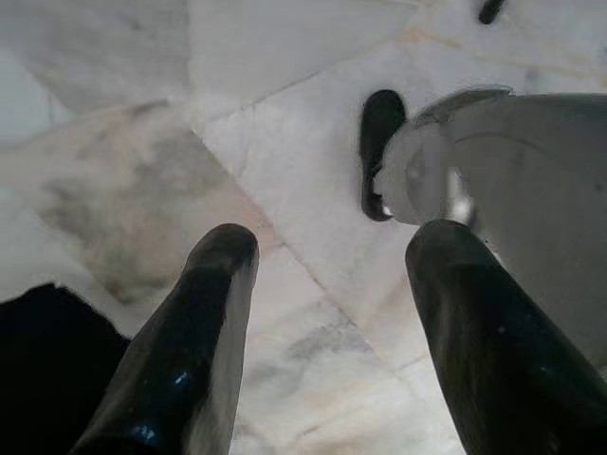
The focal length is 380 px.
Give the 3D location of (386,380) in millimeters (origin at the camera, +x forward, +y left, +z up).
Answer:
(667, -142, -262)

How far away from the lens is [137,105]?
0.573 meters

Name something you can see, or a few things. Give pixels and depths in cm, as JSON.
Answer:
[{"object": "marble floor", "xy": [284, 114], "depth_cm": 56.4}]

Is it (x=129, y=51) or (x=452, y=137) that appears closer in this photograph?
(x=452, y=137)

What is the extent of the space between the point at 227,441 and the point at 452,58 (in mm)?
588

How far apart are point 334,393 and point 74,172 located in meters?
0.581

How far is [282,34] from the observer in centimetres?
53.5

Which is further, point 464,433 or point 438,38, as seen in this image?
point 438,38

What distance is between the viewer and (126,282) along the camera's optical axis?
0.657 meters

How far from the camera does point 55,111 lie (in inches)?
23.01

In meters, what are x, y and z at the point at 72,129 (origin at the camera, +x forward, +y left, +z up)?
(0.591, 0.367, 0.161)

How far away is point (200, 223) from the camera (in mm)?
616

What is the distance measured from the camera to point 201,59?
0.549 metres

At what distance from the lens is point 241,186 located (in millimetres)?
595

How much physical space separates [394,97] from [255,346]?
1.530 feet

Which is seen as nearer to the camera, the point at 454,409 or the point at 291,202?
the point at 454,409

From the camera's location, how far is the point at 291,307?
643mm

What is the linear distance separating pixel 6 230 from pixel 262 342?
486 mm
